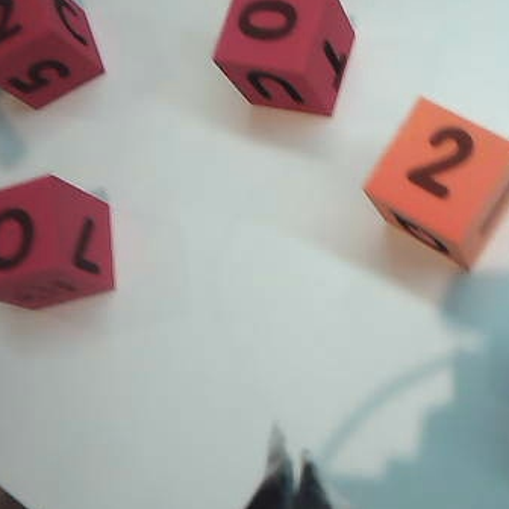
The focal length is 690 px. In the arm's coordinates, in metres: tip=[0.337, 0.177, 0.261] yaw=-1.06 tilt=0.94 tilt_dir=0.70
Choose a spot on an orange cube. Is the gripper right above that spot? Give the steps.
Orange cube: pixel (446, 179)
Going straight down, the gripper lands at: (470, 480)
Gap right in the image: about 0.001 m
Gap up in the image: about 0.120 m
Image right, in the arm's axes = (cos(yaw), sin(yaw)) = (cos(-1.06), sin(-1.06)) = (0.489, -0.872)
Image up, in the arm's axes = (-sin(yaw), cos(yaw)) = (0.872, 0.489)
Move = gap right * image right + gap up * image up = 0.001 * (0.489, -0.872) + 0.120 * (0.872, 0.489) = (0.105, 0.058) m
Target = tip + move = (0.337, 0.177) + (0.105, 0.058) = (0.442, 0.235) m
Distance to move = sqrt(0.105^2 + 0.058^2) = 0.120 m
Lined up (within 0.02 m)? 0.120 >= 0.02, so no
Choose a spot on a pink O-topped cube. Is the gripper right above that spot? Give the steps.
Pink O-topped cube: pixel (287, 32)
Going straight down, the gripper lands at: (470, 480)
Gap right in the image: about -0.075 m
Gap up in the image: about 0.204 m
Image right, in the arm's axes = (cos(yaw), sin(yaw)) = (cos(-1.06), sin(-1.06)) = (0.489, -0.872)
Image up, in the arm's axes = (-sin(yaw), cos(yaw)) = (0.872, 0.489)
Move = gap right * image right + gap up * image up = -0.075 * (0.489, -0.872) + 0.204 * (0.872, 0.489) = (0.141, 0.165) m
Target = tip + move = (0.337, 0.177) + (0.141, 0.165) = (0.478, 0.342) m
Distance to move = sqrt(0.141^2 + 0.165^2) = 0.217 m
Lined up (within 0.02 m)? 0.217 >= 0.02, so no
